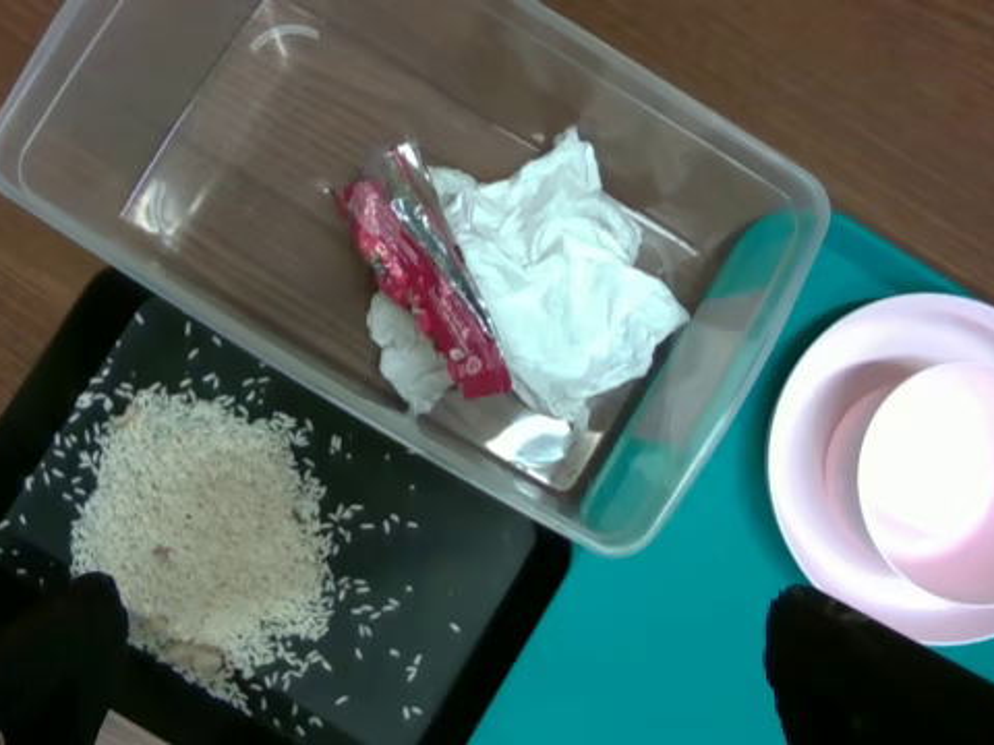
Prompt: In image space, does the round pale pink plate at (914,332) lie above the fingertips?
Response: yes

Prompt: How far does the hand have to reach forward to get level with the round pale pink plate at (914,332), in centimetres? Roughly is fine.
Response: 27 centimetres

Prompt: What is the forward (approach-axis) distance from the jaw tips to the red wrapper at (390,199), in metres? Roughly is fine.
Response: 0.26 metres

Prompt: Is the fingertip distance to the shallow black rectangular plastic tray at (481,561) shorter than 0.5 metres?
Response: yes

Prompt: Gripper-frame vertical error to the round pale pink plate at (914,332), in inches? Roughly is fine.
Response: 3 inches down

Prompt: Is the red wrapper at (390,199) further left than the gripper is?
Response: yes

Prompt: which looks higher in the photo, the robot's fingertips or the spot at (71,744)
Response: the robot's fingertips

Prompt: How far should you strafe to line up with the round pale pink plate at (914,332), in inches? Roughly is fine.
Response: 10 inches right

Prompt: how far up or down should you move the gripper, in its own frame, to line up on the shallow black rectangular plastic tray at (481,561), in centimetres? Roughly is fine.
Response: 18 centimetres down

